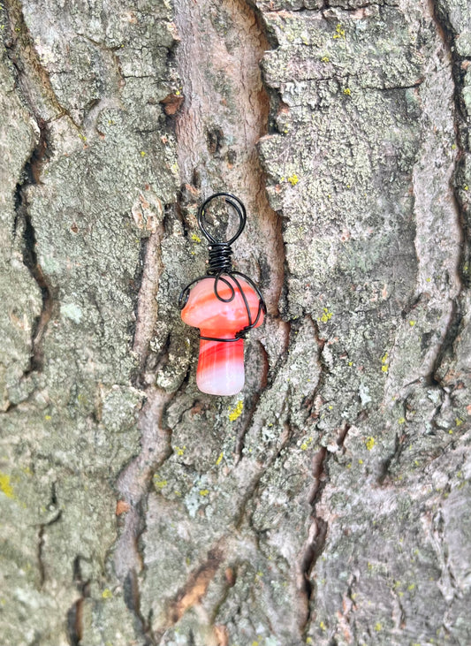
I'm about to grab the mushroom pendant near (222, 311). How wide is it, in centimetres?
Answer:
About 1.6 cm
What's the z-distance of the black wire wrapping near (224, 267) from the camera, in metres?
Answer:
About 0.147 m
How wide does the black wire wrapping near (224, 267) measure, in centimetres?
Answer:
About 1.3 cm
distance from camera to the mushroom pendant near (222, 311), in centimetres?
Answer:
About 14.4 cm
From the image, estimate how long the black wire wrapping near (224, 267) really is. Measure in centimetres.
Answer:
About 2.9 cm
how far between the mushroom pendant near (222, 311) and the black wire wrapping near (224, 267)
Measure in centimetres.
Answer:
About 0.9 cm
